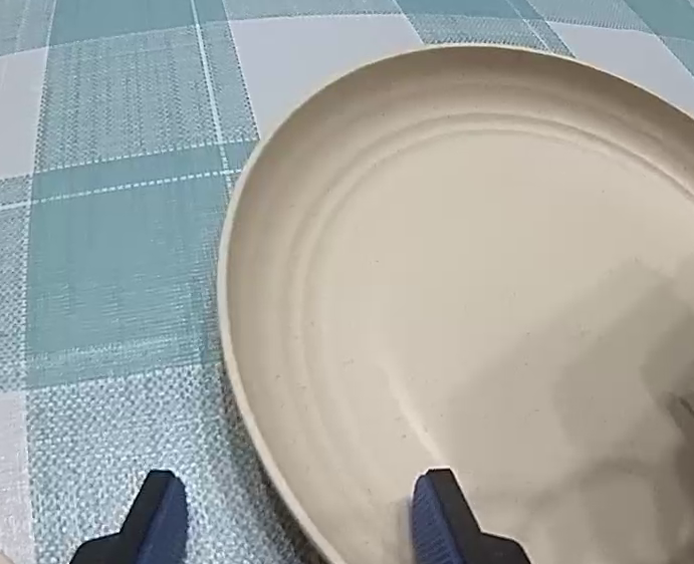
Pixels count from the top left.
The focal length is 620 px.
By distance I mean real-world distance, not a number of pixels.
Straight-line distance, pixel <627, 324> to pixel <360, 162>: nine centimetres.
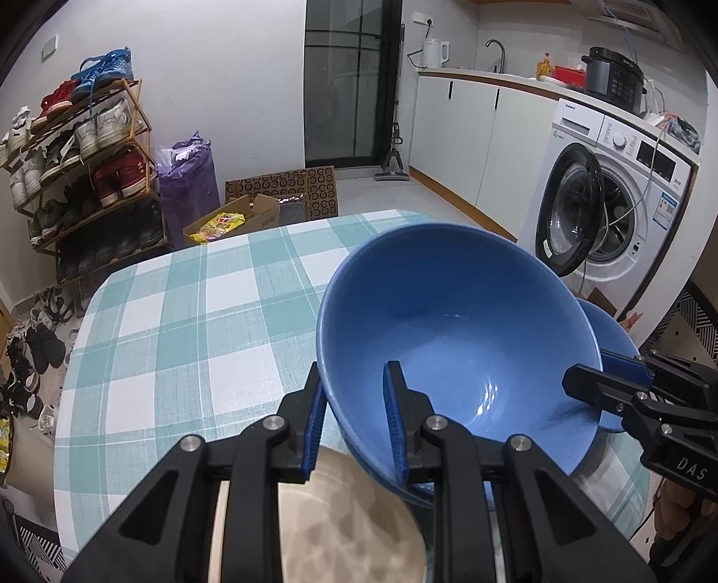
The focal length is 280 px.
Straight-line distance, pixel <594, 262> to pixel <449, 399>: one hundred five centimetres.
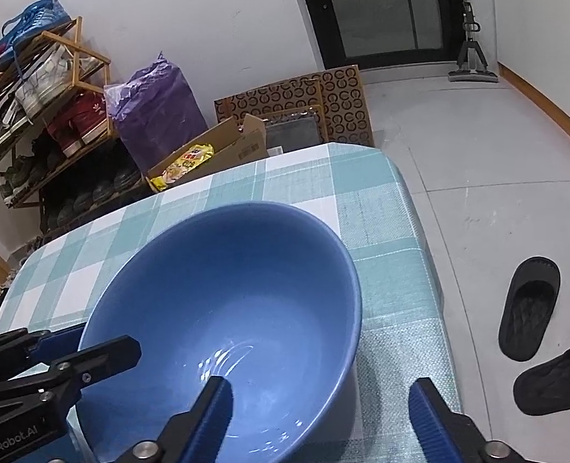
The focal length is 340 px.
Straight-line distance, pixel <243, 430> to pixel <389, 270>: fifteen centimetres.
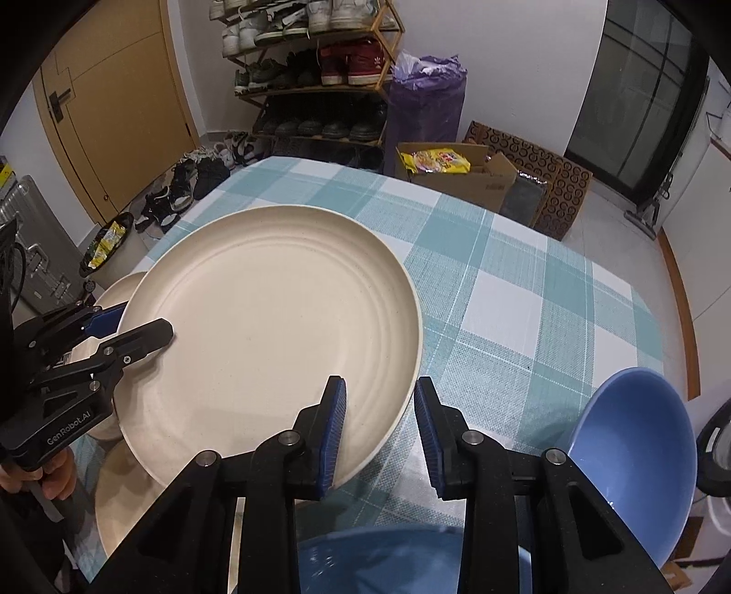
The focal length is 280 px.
Straight-line distance, pixel <198, 499> to pixel <552, 314>: thirty centimetres.
